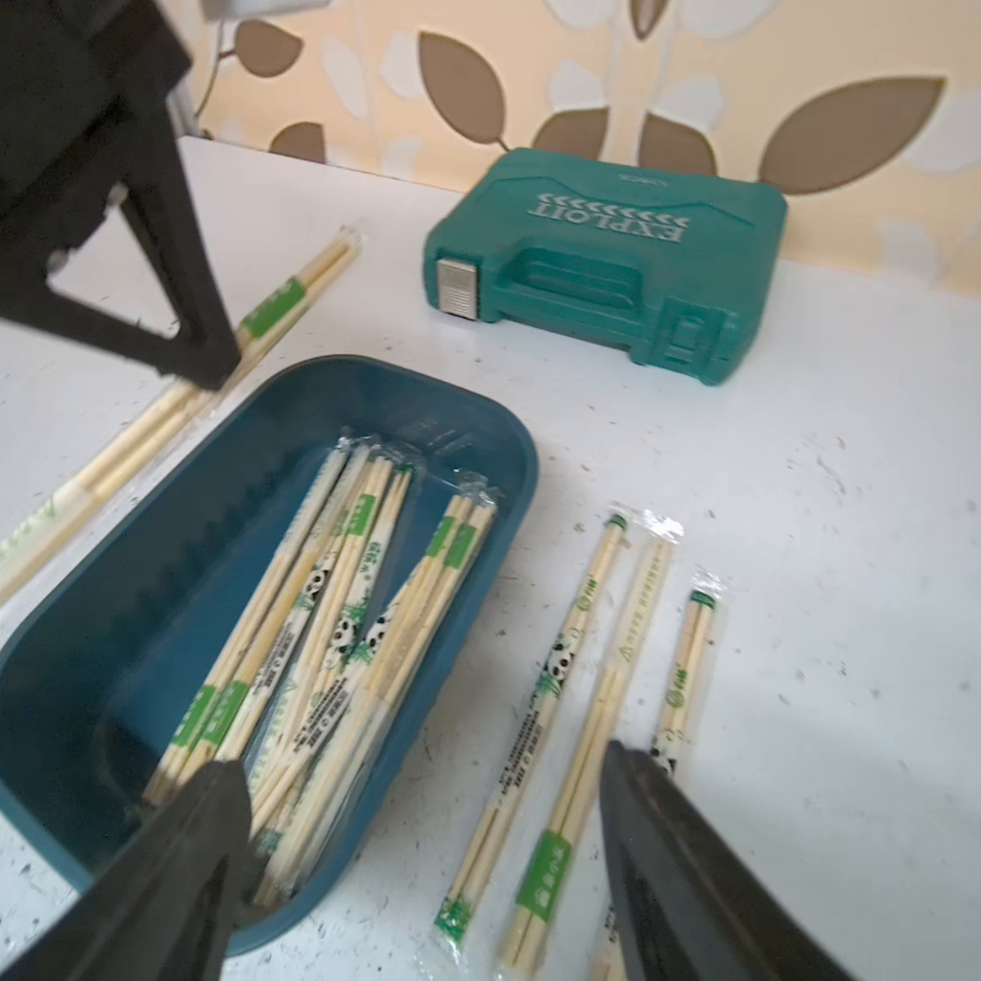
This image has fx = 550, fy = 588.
> Along the gripper's pointing direction, would the storage box at (24, 679) lie beyond a 70 mm advance? Answer yes or no.
Yes.
> How far must the arm move sideways so the gripper is aligned with the storage box at (24, 679)?
163 mm left.
> What's the sideways correction so the jaws line up with the green tool case at (603, 254)?
136 mm right.
